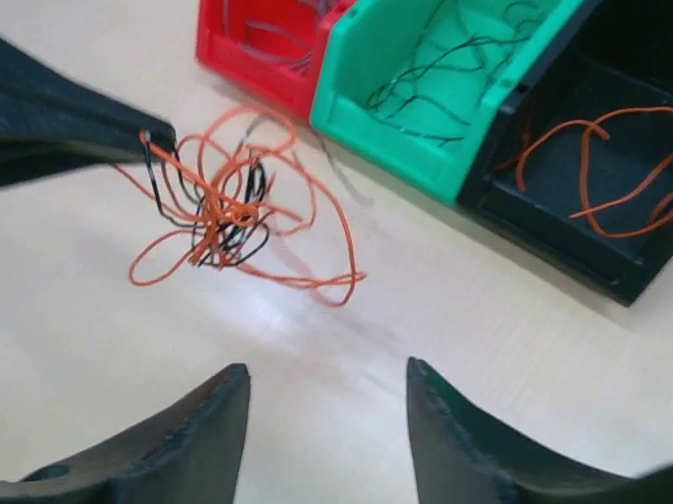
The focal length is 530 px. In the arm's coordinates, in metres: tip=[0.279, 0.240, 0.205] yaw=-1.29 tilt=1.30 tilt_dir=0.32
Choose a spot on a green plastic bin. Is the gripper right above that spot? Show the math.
Green plastic bin: at (403, 27)
Spot straight below the gripper: (385, 459)
Error right in the picture ≈ 0.030 m
Error up in the picture ≈ 0.290 m
Picture right, in the arm's axes = (cos(yaw), sin(yaw)) = (cos(-1.29), sin(-1.29)) = (0.277, -0.961)
Picture up, in the arm's axes = (-sin(yaw), cos(yaw)) = (0.961, 0.277)
Move = error right · picture right + error up · picture up = 0.030 · (0.277, -0.961) + 0.290 · (0.961, 0.277) = (0.287, 0.052) m
Target = tip + move = (0.279, 0.240) + (0.287, 0.052) = (0.566, 0.292) m
Length of the move = √(0.287² + 0.052²) = 0.292 m
Lined up (within 0.02 m)? 0.292 ≥ 0.02, so no
